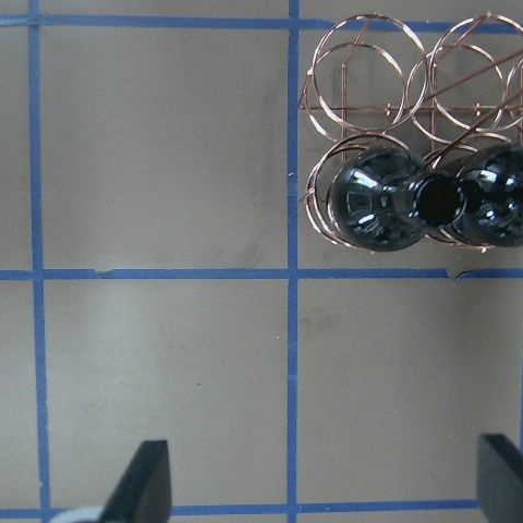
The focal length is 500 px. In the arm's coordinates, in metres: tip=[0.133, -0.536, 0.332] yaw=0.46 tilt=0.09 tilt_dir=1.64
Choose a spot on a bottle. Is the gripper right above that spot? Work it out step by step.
Bottle: at (385, 202)
Going straight down, the gripper lands at: (284, 317)
Error right in the picture ≈ 0.054 m
Error up in the picture ≈ 0.091 m
Picture right, in the arm's axes = (cos(yaw), sin(yaw)) = (cos(0.46), sin(0.46)) = (0.896, 0.444)
Picture up, in the arm's axes = (-sin(yaw), cos(yaw)) = (-0.444, 0.896)
Move = error right · picture right + error up · picture up = 0.054 · (0.896, 0.444) + 0.091 · (-0.444, 0.896) = (0.008, 0.106) m
New position = tip + move = (0.133, -0.536) + (0.008, 0.106) = (0.141, -0.430) m
Distance to move = √(0.008² + 0.106²) = 0.106 m
Lined up (within 0.02 m)? 0.106 ≥ 0.02, so no
